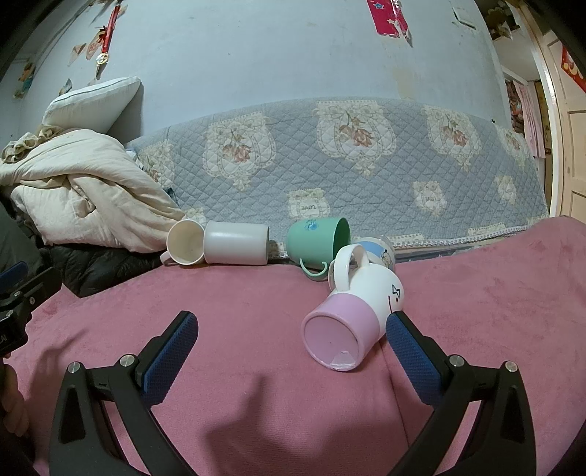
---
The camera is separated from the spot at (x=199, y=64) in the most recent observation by 0.505 metres.
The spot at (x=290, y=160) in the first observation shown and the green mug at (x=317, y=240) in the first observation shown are 0.248 metres apart.
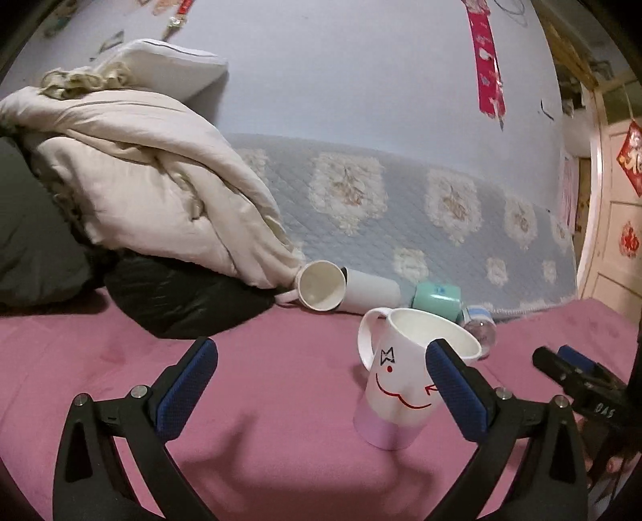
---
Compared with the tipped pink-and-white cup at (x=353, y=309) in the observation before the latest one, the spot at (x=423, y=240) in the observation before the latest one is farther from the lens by 0.240 metres.
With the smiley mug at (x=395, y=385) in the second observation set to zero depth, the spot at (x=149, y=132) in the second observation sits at 0.083 metres.
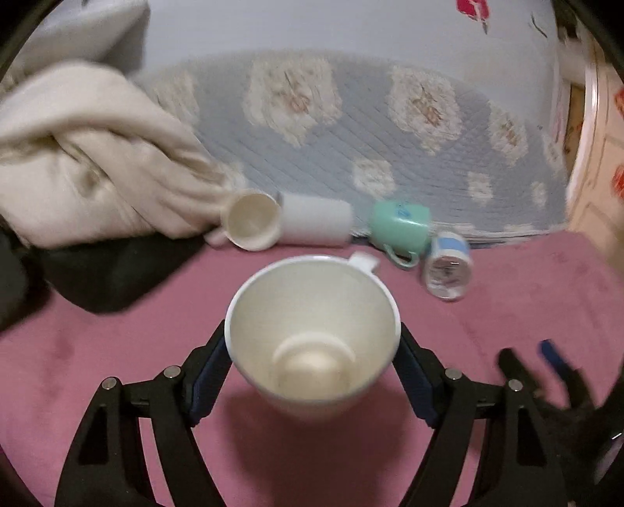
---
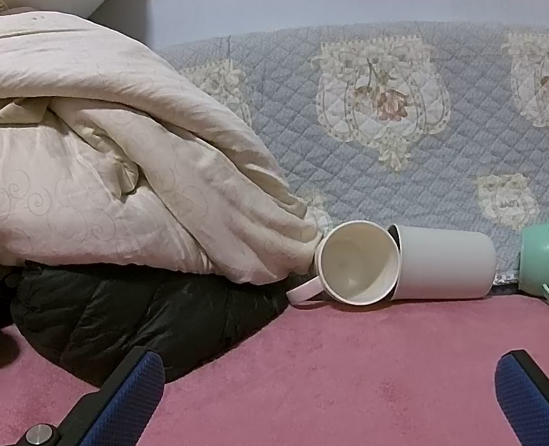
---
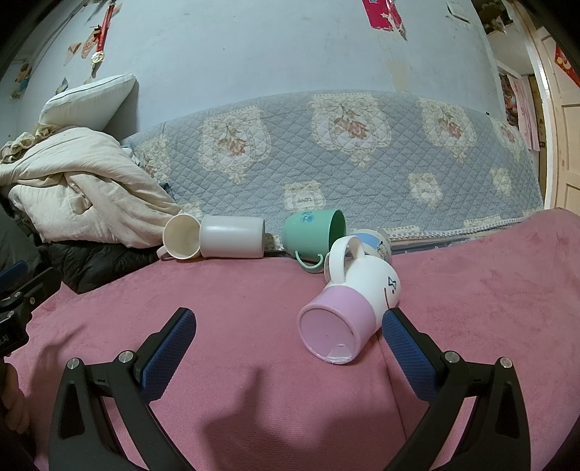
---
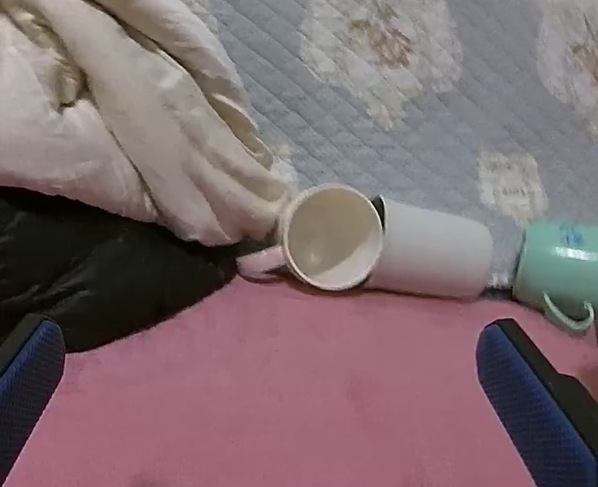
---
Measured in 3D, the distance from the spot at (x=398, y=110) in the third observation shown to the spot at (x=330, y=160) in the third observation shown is 0.188 metres.
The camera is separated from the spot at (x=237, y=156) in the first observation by 0.512 metres.
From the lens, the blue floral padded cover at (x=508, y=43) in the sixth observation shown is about 0.517 metres away.
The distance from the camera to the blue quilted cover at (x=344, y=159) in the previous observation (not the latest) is 0.470 metres.
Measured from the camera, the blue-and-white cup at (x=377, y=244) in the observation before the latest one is 0.284 metres away.
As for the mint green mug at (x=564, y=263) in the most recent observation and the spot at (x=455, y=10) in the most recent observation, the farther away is the spot at (x=455, y=10) in the most recent observation.
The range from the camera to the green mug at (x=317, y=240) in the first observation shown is 0.341 metres.
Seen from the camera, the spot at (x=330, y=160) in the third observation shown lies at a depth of 0.440 metres.
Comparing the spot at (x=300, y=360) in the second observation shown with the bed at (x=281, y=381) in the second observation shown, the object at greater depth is the spot at (x=300, y=360) in the second observation shown.
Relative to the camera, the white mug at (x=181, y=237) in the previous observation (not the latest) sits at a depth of 0.378 metres.
